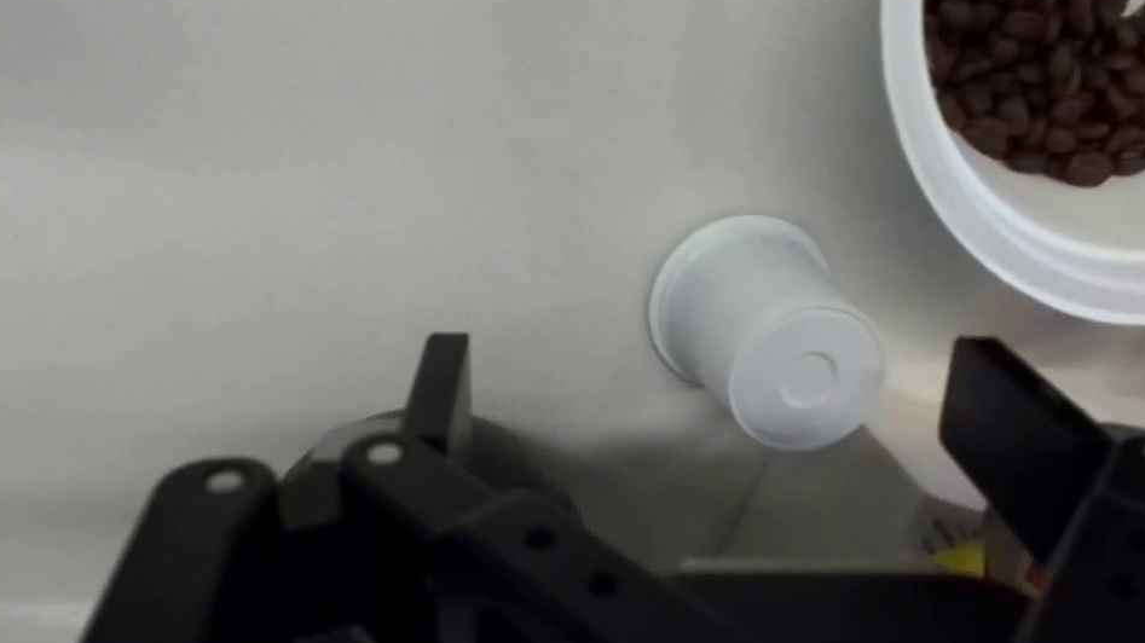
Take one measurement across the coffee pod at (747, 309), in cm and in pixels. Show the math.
Physical size ≈ 6.1 cm
Endpoints: (674, 248), (867, 409)
Size in pixels = √((867 - 674)² + (409 - 248)²) = 251 px
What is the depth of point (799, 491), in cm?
26.1
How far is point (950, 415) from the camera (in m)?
0.158
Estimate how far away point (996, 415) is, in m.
0.141
